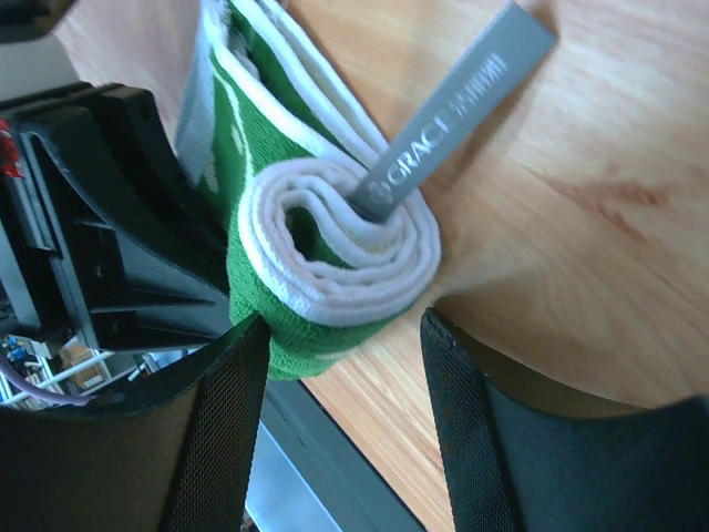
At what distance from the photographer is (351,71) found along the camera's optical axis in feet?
0.427

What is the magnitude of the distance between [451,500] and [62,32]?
0.487 m

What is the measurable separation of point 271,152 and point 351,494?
0.238 metres

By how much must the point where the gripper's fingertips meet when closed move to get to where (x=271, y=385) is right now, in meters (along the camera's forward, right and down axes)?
(0.166, -0.056, 0.069)

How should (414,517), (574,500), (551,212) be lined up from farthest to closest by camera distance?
(414,517), (551,212), (574,500)

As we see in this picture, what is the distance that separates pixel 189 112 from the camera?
0.187m

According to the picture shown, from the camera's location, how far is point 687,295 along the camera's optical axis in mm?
84

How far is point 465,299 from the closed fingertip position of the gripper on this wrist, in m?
0.042

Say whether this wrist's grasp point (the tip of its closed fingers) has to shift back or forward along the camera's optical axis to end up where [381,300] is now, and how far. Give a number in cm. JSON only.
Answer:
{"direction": "back", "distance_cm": 2.8}

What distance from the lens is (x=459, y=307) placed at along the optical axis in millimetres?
136

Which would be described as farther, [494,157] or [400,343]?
[400,343]

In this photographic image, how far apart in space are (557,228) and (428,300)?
0.056m

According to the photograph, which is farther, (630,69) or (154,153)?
(154,153)

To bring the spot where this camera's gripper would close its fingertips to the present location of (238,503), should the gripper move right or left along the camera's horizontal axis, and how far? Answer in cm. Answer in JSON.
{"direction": "left", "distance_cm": 2.7}

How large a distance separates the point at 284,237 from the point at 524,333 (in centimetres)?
7.2

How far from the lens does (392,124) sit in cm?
12.6

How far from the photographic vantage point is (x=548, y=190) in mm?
97

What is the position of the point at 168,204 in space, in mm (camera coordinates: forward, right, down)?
(186, -78, -26)

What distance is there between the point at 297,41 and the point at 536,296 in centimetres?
10.6

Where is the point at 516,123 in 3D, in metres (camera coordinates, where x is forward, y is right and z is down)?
(0.097, 0.038, -0.032)

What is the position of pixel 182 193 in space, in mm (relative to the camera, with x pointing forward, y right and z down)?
(191, -75, -31)

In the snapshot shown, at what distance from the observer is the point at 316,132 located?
0.431 feet

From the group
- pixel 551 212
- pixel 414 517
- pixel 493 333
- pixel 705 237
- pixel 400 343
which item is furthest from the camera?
pixel 414 517

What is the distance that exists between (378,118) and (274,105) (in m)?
0.033

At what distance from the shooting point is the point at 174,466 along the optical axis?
0.069 metres

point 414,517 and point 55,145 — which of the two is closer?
point 55,145

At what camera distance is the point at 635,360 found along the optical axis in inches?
3.85
